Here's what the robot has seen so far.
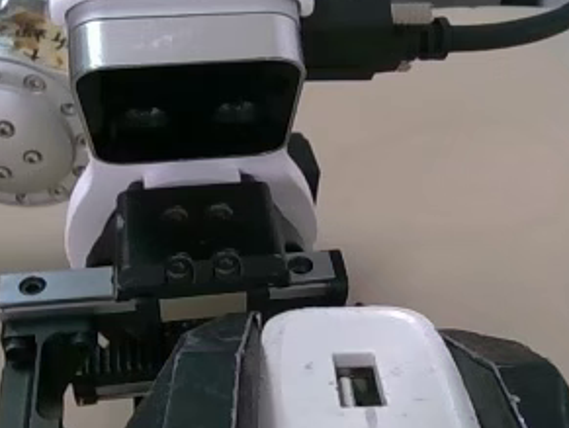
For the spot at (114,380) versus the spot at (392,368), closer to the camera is the spot at (392,368).
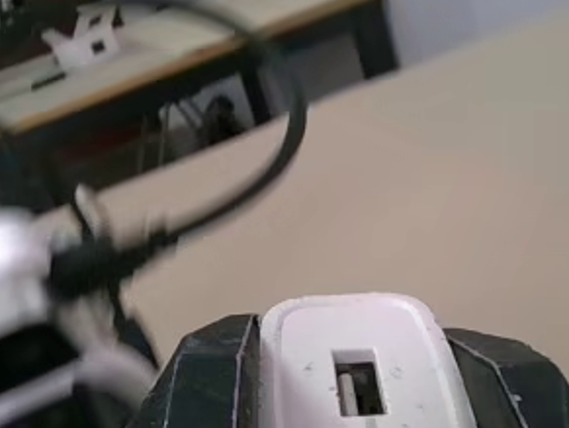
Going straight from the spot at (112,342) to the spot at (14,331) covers 0.063 metres.
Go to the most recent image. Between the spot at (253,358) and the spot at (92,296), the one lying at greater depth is the spot at (92,296).
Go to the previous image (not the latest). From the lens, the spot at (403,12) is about 0.156 metres away.
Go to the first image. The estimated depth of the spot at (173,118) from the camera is 0.145 metres.
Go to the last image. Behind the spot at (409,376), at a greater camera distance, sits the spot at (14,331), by 0.082 metres.
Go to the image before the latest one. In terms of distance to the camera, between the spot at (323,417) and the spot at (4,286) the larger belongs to the spot at (4,286).
